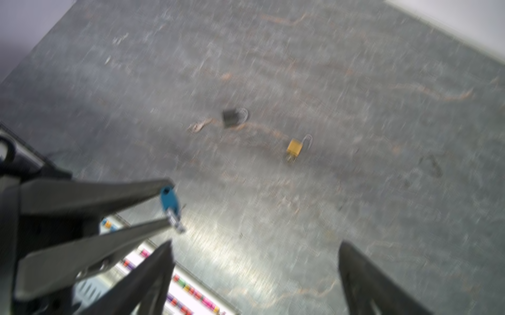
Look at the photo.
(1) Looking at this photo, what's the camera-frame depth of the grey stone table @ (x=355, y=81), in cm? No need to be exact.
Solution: 39
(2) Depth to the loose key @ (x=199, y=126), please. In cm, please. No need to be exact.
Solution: 37
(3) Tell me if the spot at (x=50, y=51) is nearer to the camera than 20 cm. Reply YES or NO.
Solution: NO
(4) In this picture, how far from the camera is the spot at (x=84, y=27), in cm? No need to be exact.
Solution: 42
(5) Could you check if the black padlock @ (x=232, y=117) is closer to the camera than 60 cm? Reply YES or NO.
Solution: YES
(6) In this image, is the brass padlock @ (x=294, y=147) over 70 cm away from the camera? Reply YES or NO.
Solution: NO
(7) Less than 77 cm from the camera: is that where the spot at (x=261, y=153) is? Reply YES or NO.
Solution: YES
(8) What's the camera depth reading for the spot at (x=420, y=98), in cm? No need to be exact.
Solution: 38
